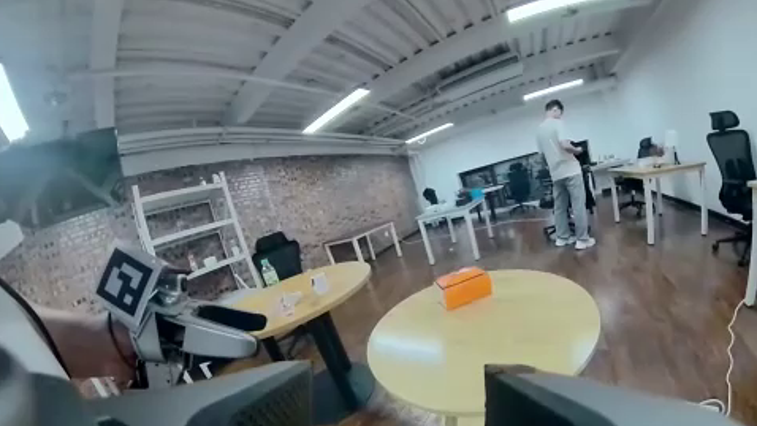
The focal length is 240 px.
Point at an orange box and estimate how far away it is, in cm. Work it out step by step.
Position in the image: (461, 287)
Edge pixels: (442, 295), (488, 276)
Size in the image = sqrt((488 - 442)**2 + (295 - 276)**2) = 50 px
Real size ~ 14.5 cm
Distance from the camera = focal length * real size / size in the image = 240 * 14.5 / 50 = 69.6 cm
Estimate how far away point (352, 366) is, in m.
1.62
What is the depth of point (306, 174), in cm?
398.8
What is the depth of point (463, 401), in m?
0.35
